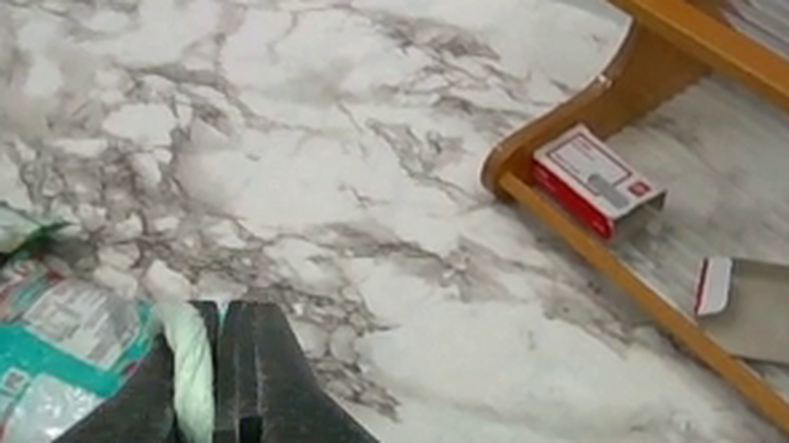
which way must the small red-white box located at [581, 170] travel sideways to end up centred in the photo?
left
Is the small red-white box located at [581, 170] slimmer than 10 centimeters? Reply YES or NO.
YES
